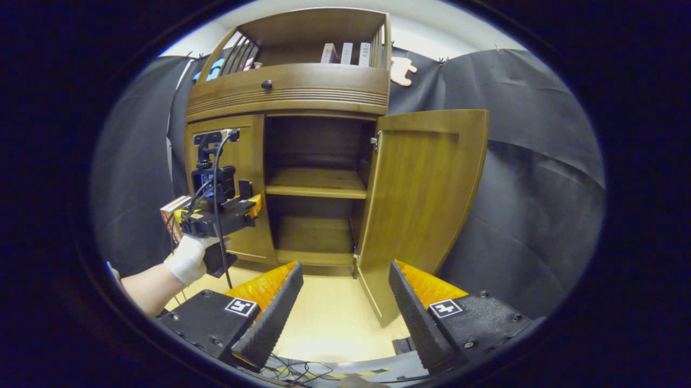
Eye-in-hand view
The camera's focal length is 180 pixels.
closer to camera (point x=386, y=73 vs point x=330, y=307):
Point x=386, y=73
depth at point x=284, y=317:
84 mm
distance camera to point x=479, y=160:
137 mm
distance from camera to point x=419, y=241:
246 mm
